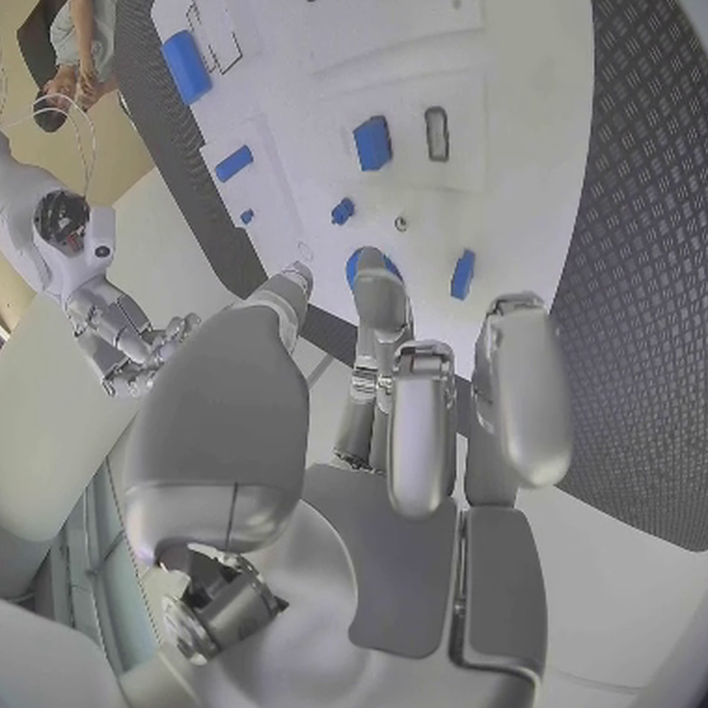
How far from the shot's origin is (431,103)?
0.102m

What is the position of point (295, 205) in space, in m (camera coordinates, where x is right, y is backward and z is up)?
(-0.059, -0.237, 0.123)

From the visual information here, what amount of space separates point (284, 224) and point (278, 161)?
64 mm

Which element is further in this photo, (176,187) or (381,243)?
(176,187)

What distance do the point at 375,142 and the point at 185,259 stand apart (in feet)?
4.939

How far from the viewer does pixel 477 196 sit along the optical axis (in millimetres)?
127

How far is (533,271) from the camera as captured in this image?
5.26 inches

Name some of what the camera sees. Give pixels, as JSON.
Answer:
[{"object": "gear", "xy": [356, 267]}]

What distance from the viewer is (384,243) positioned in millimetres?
203

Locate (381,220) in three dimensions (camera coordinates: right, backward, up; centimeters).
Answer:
(2.3, -18.8, 8.4)

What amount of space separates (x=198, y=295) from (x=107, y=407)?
2.695 feet

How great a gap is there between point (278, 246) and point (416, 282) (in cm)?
19.3

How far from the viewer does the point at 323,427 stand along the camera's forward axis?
1050 mm

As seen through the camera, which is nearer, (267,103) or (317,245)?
(267,103)

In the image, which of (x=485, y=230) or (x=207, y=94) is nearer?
(x=485, y=230)

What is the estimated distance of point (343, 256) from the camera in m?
0.251

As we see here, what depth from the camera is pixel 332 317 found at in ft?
1.219

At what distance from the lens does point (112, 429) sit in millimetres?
1112
